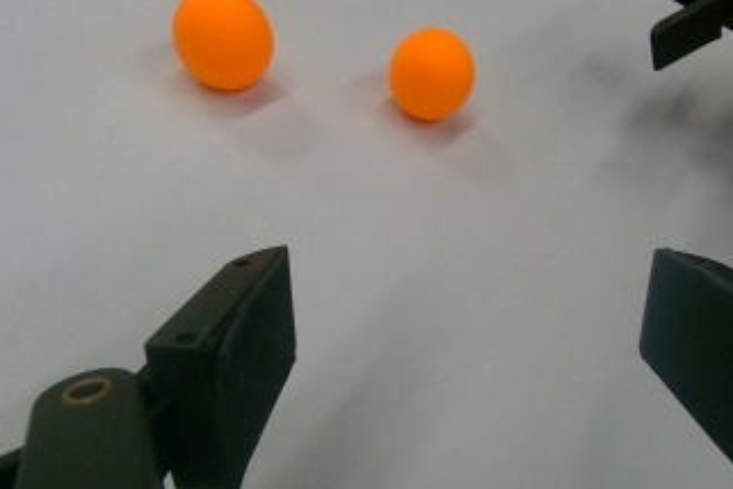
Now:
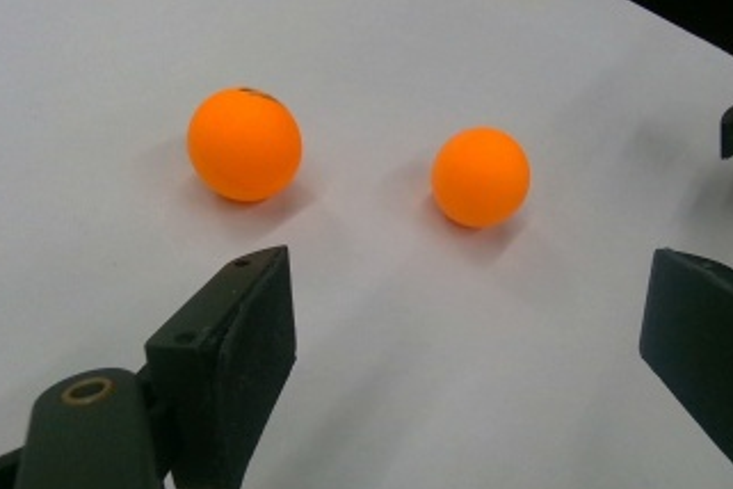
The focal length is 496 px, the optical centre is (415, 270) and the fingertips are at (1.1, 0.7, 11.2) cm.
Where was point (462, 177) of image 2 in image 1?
[417, 74]
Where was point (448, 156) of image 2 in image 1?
[404, 55]
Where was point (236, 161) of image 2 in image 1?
[216, 46]
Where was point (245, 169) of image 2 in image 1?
[224, 54]
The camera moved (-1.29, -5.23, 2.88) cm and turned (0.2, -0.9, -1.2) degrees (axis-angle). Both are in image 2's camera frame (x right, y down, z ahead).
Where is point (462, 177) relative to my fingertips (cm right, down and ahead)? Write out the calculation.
Match in image 1: (417, 74)
Lens distortion: small
With the camera's turn undone = (417, 74) rotated by (-0.2, 0.9, 1.2) degrees = (429, 76)
Parallax in y = 76 - 177 = -101 px
Pixels from centre = 76 - 270 = -194 px
Depth = (focal length * move down - pixels from centre * move ahead) / parallax = (496 * (-5.23) - (-194) * 2.88) / (-101) = (-2594.08 - (-558.72)) / (-101) = -2035.36 / (-101) = 20.2 cm
Right of the camera = (x - centre x) * depth / focal length = (462 - 415) * 20.2 / 496 = 1.9 cm
Down from the camera = (y - centre y) * depth / focal length = (177 - 270) * 20.2 / 496 = -3.8 cm
Offset = (right, down, depth) - fingertips = (1.9, -3.8, 20.2) - (1.1, 0.7, 11.2) = (0.8, -4.5, 9.0) cm
Between the fingers? no
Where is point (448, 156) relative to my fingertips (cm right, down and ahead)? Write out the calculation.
Match in image 1: (404, 55)
Lens distortion: small
With the camera's turn undone = (404, 55) rotated by (-0.2, 0.9, 1.2) degrees = (416, 57)
Parallax in y = 57 - 156 = -99 px
Pixels from centre = 57 - 270 = -213 px
Depth = (focal length * move down - pixels from centre * move ahead) / parallax = (496 * (-5.23) - (-213) * 2.88) / (-99) = (-2594.08 - (-613.44)) / (-99) = -1980.64 / (-99) = 20.0 cm
Right of the camera = (x - centre x) * depth / focal length = (448 - 415) * 20.0 / 496 = 1.3 cm
Down from the camera = (y - centre y) * depth / focal length = (156 - 270) * 20.0 / 496 = -4.6 cm
Offset = (right, down, depth) - fingertips = (1.3, -4.6, 20.0) - (1.1, 0.7, 11.2) = (0.2, -5.3, 8.8) cm
Between the fingers? no
